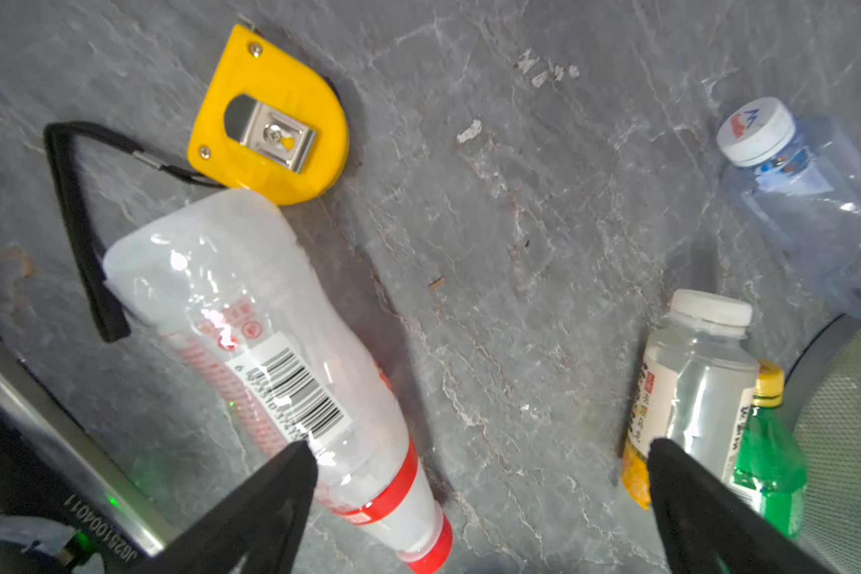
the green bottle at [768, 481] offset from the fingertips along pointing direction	6.8cm
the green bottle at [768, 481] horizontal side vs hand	Right
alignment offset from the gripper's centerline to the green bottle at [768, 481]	Right 18.4cm, down 11.5cm
